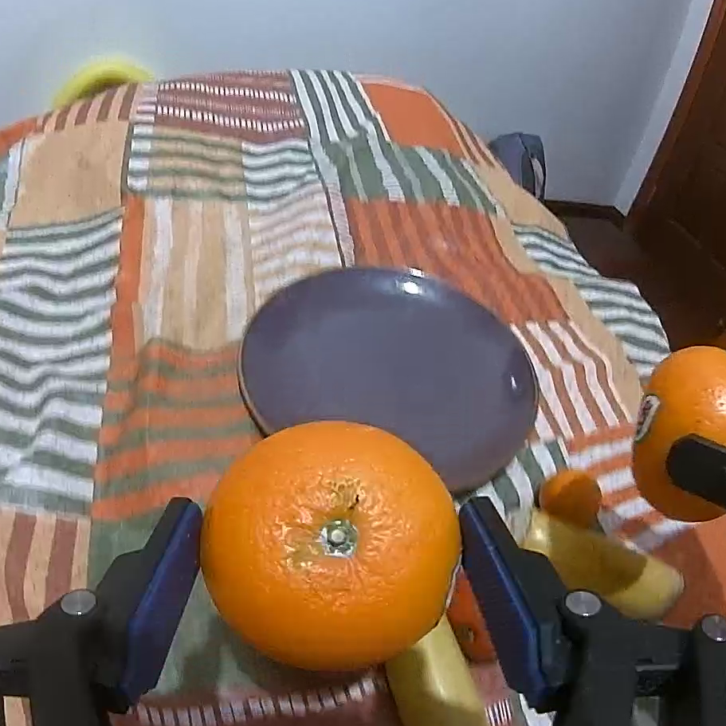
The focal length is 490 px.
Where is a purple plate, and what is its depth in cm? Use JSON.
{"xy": [391, 350], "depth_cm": 33.5}
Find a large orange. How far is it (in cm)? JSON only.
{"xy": [329, 551], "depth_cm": 9.5}
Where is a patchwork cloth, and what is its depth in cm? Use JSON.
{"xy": [5, 436], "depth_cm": 24.6}
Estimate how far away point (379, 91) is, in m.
0.613
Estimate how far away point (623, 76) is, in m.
1.394
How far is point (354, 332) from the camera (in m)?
0.337
